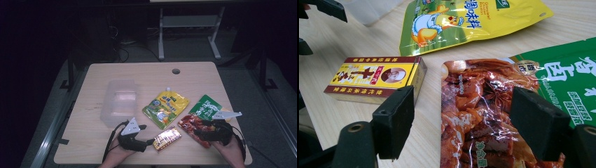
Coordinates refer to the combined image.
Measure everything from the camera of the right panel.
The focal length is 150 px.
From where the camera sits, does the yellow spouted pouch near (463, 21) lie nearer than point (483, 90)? no
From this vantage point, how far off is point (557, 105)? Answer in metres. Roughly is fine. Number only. 0.13
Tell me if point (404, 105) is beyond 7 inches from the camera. no
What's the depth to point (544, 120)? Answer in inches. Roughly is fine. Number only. 3
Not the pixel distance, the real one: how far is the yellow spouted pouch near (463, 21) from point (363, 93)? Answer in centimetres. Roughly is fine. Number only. 16
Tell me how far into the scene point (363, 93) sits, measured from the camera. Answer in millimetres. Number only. 172
